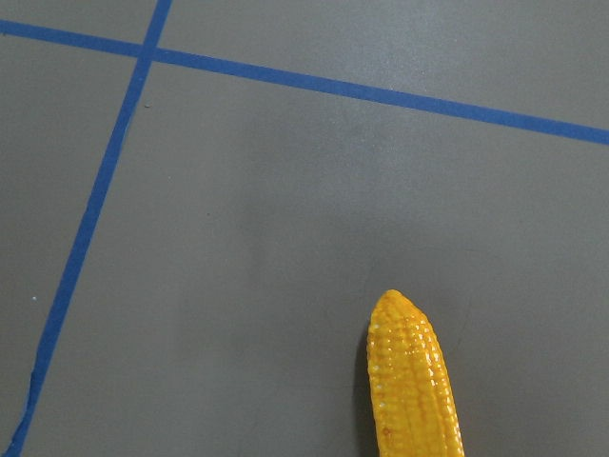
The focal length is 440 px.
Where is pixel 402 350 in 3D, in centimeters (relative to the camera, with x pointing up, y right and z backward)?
(-6.2, 4.9, -21.9)

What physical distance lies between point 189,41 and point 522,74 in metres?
0.224

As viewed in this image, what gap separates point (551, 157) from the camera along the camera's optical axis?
0.277m

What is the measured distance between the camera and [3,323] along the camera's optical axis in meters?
0.262

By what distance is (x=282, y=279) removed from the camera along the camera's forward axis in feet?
0.867

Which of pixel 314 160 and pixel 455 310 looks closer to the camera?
pixel 455 310

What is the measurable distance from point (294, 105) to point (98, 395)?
0.697ft

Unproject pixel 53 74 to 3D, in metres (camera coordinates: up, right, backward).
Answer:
(0.103, -0.169, -0.295)

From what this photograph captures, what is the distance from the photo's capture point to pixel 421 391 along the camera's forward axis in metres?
0.214

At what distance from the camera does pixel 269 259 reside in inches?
10.51

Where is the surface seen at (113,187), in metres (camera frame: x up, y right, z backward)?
(0.025, -0.121, -0.278)

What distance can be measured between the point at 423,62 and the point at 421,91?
0.071ft

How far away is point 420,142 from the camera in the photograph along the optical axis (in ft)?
0.921

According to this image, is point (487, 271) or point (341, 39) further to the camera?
point (341, 39)

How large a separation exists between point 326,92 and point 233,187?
87 millimetres

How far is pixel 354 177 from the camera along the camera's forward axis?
27.7 centimetres

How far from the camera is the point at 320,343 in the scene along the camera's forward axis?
0.840 feet

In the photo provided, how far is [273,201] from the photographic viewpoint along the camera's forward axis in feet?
0.901

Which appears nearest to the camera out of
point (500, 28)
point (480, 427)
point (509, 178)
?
point (480, 427)

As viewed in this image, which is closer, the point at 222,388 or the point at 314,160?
the point at 222,388

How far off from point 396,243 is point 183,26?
206 millimetres

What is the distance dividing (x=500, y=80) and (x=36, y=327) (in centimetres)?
32.9

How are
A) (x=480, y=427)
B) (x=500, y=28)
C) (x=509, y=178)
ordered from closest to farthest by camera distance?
1. (x=480, y=427)
2. (x=509, y=178)
3. (x=500, y=28)
